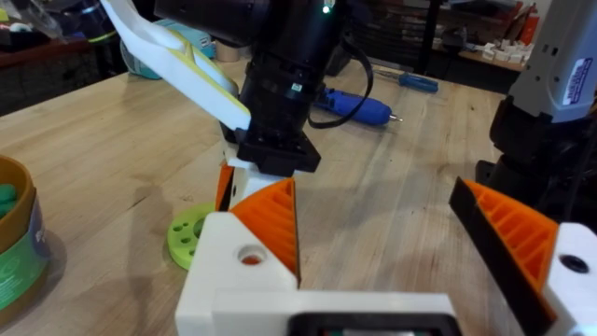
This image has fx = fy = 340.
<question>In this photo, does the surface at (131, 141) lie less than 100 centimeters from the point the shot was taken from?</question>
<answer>Yes</answer>
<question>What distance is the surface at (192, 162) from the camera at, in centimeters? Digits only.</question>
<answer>46.5</answer>
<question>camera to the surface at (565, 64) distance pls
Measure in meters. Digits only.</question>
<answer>0.317</answer>
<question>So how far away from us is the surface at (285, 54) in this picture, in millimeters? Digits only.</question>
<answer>234</answer>
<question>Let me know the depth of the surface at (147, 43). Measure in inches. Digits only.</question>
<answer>8.0</answer>
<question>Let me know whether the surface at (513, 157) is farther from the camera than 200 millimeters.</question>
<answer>Yes</answer>
